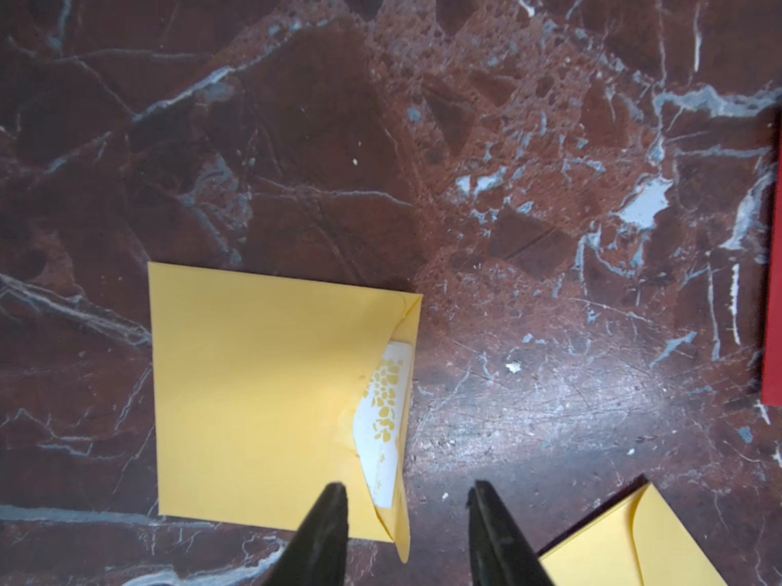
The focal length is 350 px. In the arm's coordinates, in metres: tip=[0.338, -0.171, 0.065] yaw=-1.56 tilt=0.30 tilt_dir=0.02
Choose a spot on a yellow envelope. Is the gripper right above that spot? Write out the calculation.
Yellow envelope: pixel (264, 398)
Going straight down, the gripper lands at: (408, 409)
Error right in the image ≈ -0.063 m
Error up in the image ≈ 0.005 m
Image right, in the arm's axes = (cos(yaw), sin(yaw)) = (cos(-1.56), sin(-1.56)) = (0.011, -1.000)
Image up, in the arm's axes = (-sin(yaw), cos(yaw)) = (1.000, 0.011)
Move = error right * image right + error up * image up = -0.063 * (0.011, -1.000) + 0.005 * (1.000, 0.011) = (0.004, 0.063) m
New position = tip + move = (0.338, -0.171) + (0.004, 0.063) = (0.342, -0.108) m
Distance to move = sqrt(0.004^2 + 0.063^2) = 0.063 m
Lined up (within 0.02 m)? 0.063 >= 0.02, so no
